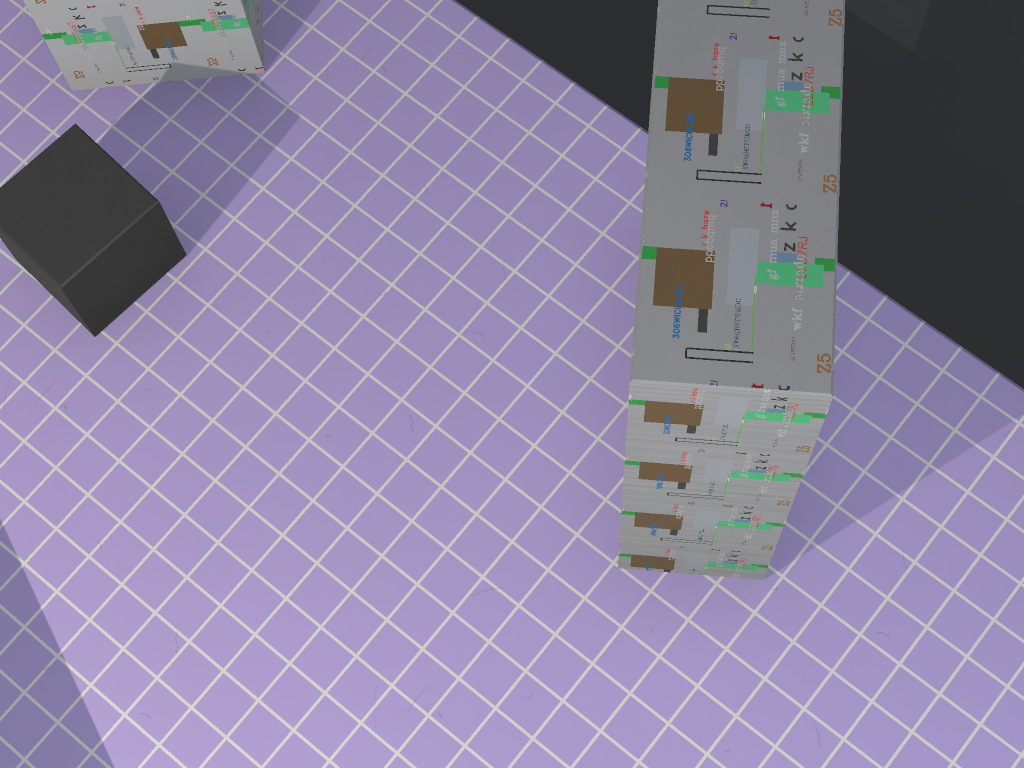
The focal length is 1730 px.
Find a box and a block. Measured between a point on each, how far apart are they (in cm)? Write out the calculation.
Box: pixel (733, 281), depth ≈ 50.5 cm
Block: pixel (86, 229), depth ≈ 69.7 cm
Gap across the image ≈ 23.8 cm
Depth gap = 69.7 - 50.5 = 19.2 cm
Total distance = √(gap across the image² + depth gap²) = √(23.8² + 19.2²) = 30.6 cm
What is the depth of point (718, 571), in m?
0.68
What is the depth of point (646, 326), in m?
0.50
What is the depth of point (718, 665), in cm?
67.7
